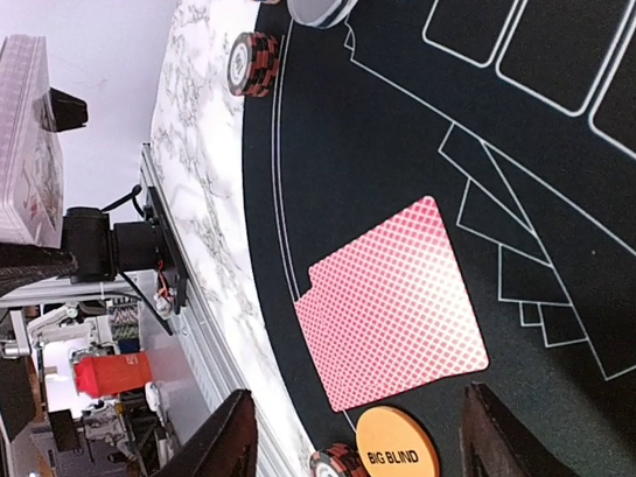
What forward advance puts the fingertips level with the orange BIG BLIND disc at pixel [395, 448] in centimetres? 2.8 cm.
To center the orange BIG BLIND disc at pixel [395, 448] on the gripper's axis, what sideways and vertical motion is required in centimetres? 1.6 cm right, then 7.1 cm down.
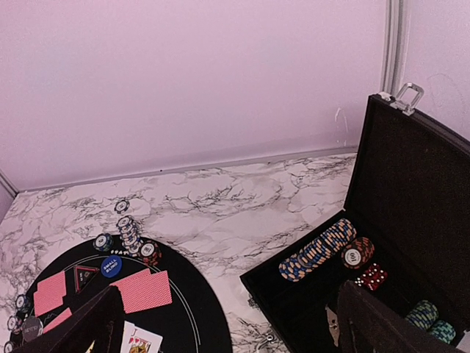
What forward advance puts the fingertips level with the red-backed card deck at pixel [144, 290] in centimetres? 20.1 cm.
